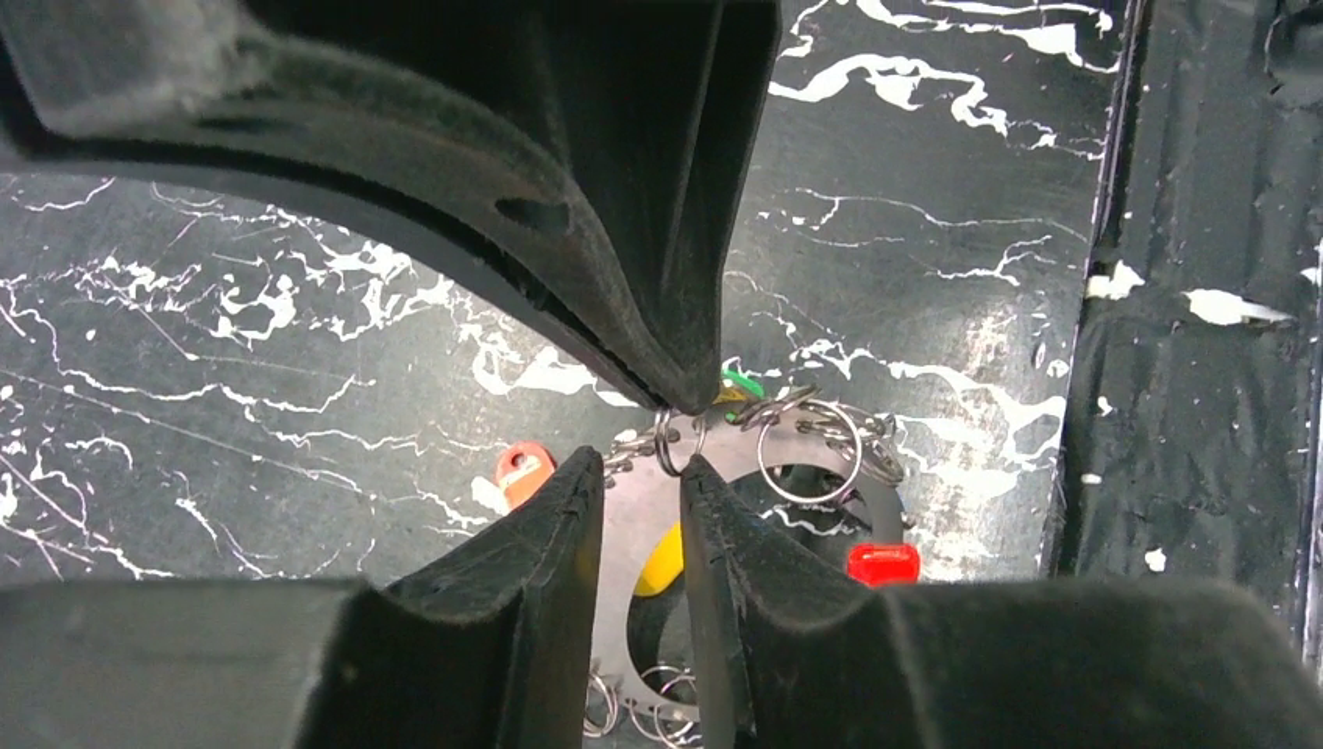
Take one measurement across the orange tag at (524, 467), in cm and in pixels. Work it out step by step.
Actual size ≈ 2.2 cm
Edge pixels: (502, 490), (544, 448)
Apparent size = √((544 − 502)² + (490 − 448)²) = 59 px
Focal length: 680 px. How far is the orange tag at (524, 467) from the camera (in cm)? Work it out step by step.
Depth = focal length × actual size ÷ apparent size = 680 × 2.2 ÷ 59 = 25.4 cm
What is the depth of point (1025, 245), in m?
0.24
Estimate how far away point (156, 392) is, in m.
0.30
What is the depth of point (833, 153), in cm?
26.7
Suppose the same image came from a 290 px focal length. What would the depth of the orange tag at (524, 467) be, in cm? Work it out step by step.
Depth = focal length × actual size ÷ apparent size = 290 × 2.2 ÷ 59 = 10.8 cm
